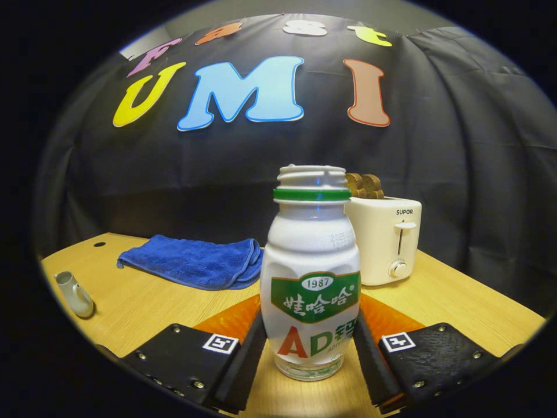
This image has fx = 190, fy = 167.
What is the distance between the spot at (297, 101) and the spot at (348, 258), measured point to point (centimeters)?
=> As the crow flies, the spot at (297, 101) to the spot at (348, 258) is 49.3 cm.
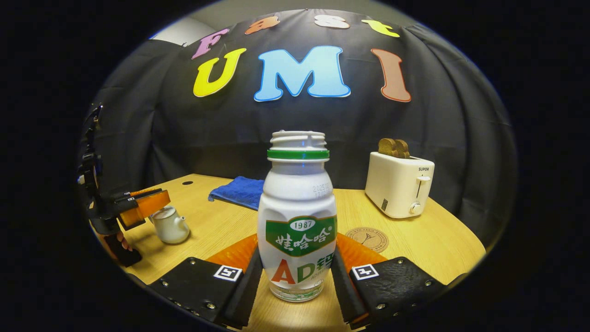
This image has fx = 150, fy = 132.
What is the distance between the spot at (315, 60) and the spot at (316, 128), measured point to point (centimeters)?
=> As the crow flies, the spot at (315, 60) to the spot at (316, 128) is 32.4 cm.
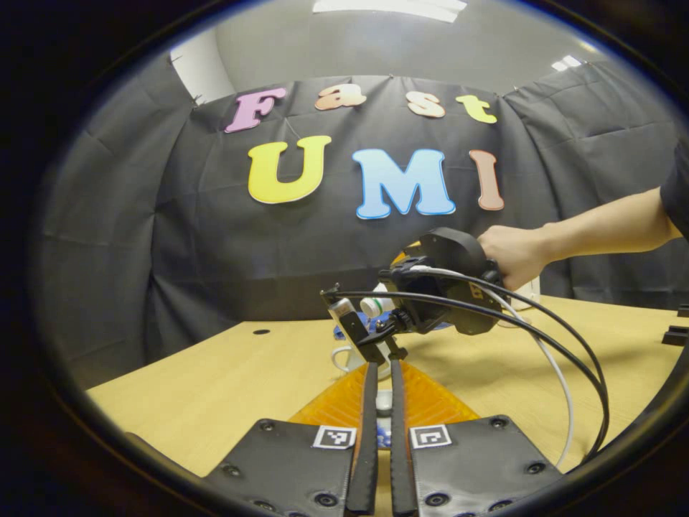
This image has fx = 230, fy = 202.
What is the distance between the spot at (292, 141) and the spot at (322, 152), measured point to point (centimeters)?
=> As the crow flies, the spot at (292, 141) to the spot at (322, 152) is 16.6 cm.
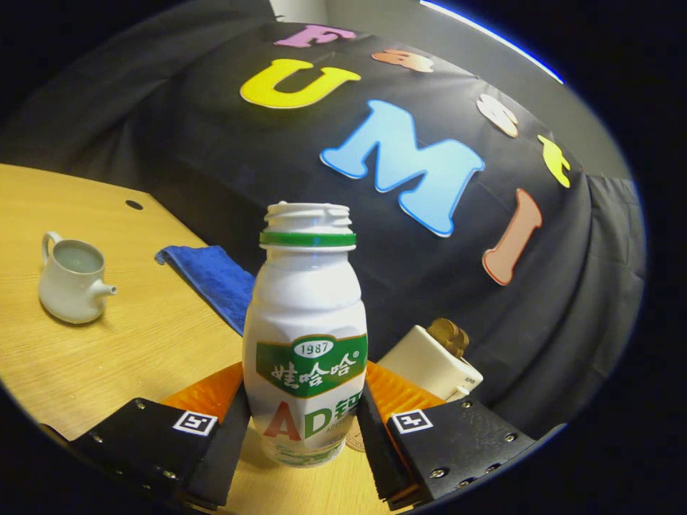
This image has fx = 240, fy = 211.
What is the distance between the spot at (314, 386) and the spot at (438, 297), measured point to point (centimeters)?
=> As the crow flies, the spot at (314, 386) to the spot at (438, 297) is 51.2 cm.
